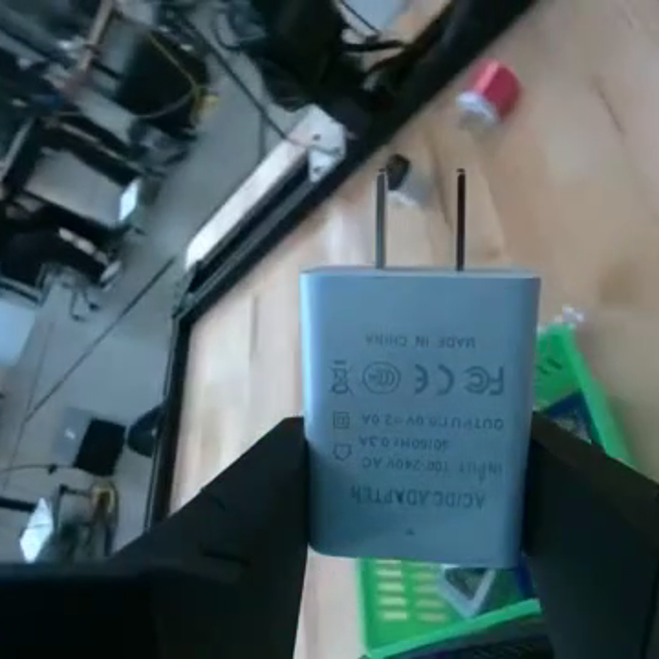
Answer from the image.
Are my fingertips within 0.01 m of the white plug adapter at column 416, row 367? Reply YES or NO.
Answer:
NO.
